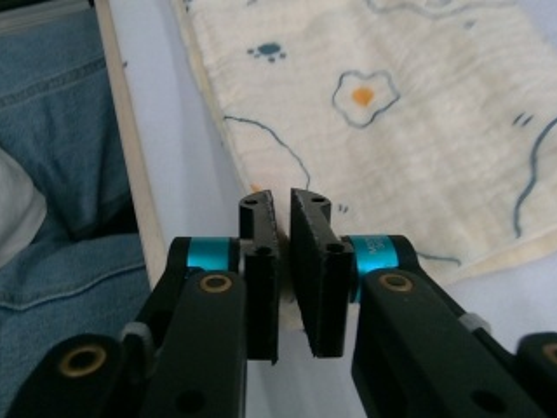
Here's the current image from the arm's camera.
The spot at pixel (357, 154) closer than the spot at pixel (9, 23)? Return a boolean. True
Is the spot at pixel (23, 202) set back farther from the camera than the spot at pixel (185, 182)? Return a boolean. True
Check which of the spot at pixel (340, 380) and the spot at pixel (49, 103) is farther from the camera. The spot at pixel (49, 103)
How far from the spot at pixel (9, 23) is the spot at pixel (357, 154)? 146.4 cm
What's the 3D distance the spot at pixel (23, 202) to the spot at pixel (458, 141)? 27.4 cm
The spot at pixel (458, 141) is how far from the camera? 16.1 cm
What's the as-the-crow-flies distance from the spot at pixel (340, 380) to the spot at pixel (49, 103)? 30.5 cm
